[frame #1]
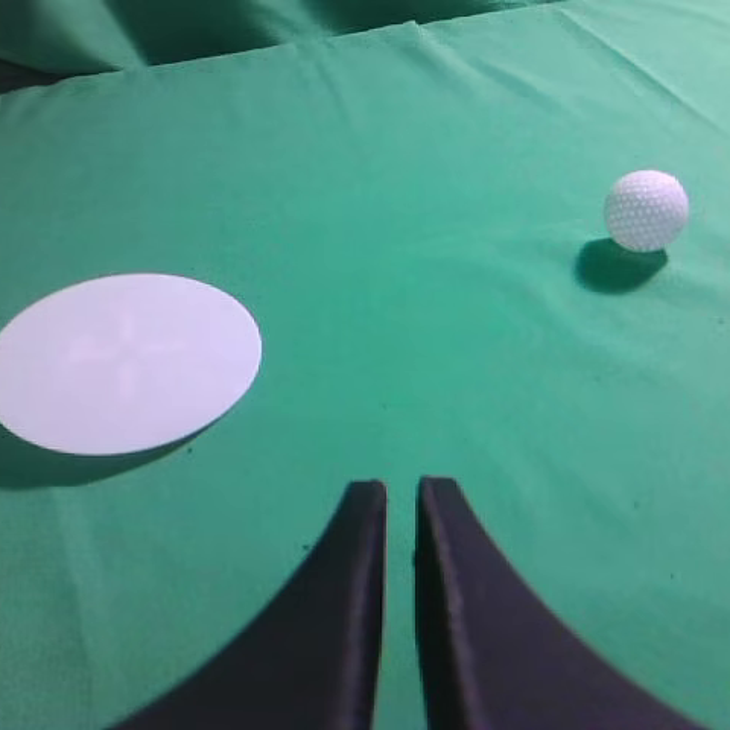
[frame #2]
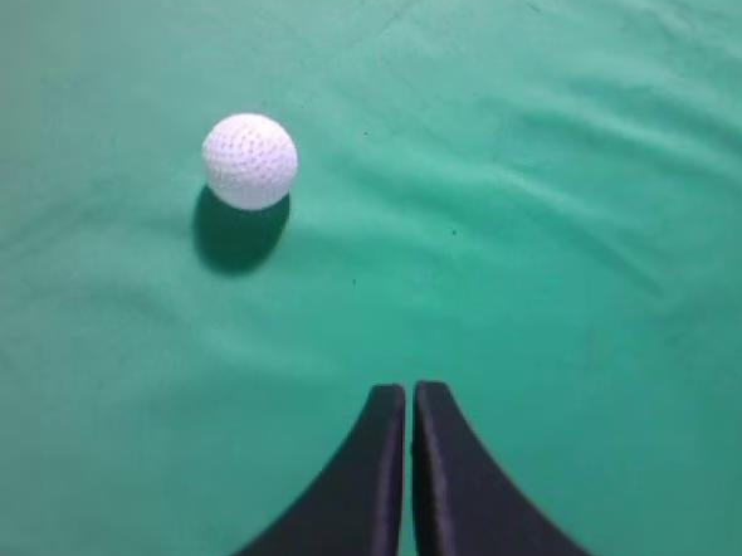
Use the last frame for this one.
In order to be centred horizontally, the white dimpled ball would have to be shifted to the right.
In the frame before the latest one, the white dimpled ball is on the right.
